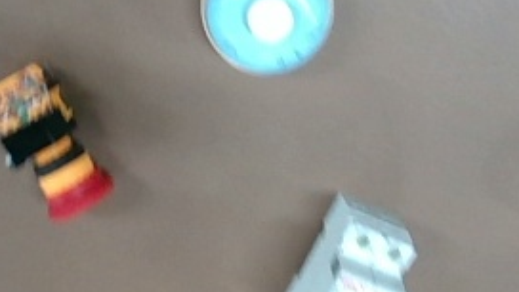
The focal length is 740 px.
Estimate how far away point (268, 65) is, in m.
0.35
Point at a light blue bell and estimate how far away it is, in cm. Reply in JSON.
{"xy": [264, 8], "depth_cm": 33.3}
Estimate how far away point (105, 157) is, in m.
0.40
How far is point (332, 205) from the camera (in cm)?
40.2
